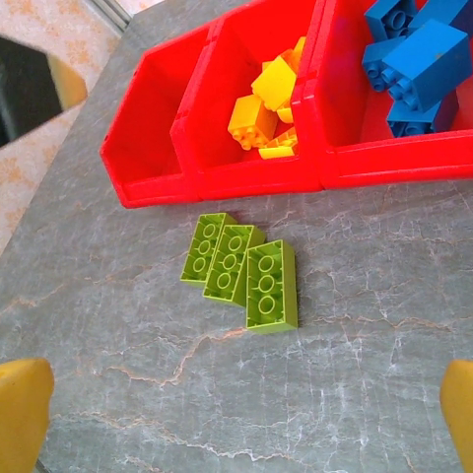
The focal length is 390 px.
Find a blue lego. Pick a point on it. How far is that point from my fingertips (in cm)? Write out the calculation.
Where the fingertips would meet: at (248, 378), depth ≈ 9.3 cm
Blue lego: at (426, 68), depth ≈ 22.9 cm
Ahead = object depth - fingertip depth = 22.9 - 9.3 = 13.6 cm
Right of the fingertips ≈ 10.7 cm
Down from the fingertips ≈ -13.4 cm
Straight-line distance = √(ahead² + right² + down²) = √(13.6² + 10.7² + (-13.4)²) = 21.9 cm
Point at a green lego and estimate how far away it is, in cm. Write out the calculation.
Location: (273, 304)
Opposite edges: (268, 244), (272, 332)
Size in the image = √((272 - 268)² + (332 - 244)²) = 88 px
True size ≈ 6.6 cm
Depth = focal length × true size / size in the image = 390 × 6.6 / 88 = 29.2 cm
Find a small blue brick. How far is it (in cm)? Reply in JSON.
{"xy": [470, 17], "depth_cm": 28.0}
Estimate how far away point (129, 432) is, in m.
0.323
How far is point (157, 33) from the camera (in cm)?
66.7
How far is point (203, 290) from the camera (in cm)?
34.4
